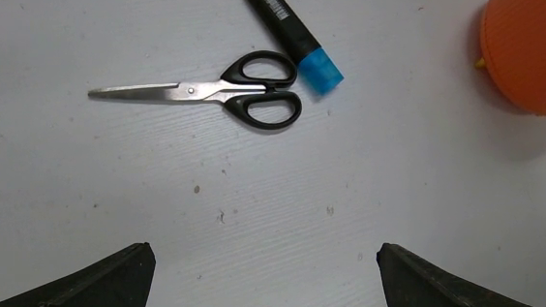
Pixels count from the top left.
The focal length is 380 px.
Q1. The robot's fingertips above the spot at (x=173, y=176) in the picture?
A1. No.

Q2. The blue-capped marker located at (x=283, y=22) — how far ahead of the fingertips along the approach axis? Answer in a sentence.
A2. Measured along the approach axis, the fingertips are short of the blue-capped marker located at (x=283, y=22) by 22.5 cm.

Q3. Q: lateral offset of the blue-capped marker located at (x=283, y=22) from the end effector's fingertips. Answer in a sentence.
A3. The horizontal offset in the image from the tool tip to the blue-capped marker located at (x=283, y=22) is 0.9 cm right.

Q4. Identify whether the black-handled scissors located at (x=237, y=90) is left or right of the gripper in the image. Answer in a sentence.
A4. The side of the gripper that the black-handled scissors located at (x=237, y=90) is on is the left.

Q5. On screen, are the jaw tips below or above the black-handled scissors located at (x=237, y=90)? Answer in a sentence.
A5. The jaw tips appear below the black-handled scissors located at (x=237, y=90) in the image.

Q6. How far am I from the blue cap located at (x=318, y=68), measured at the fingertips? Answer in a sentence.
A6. The blue cap located at (x=318, y=68) lies roughly 20.6 cm from the fingertips.

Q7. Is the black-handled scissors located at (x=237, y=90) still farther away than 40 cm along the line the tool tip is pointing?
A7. No.

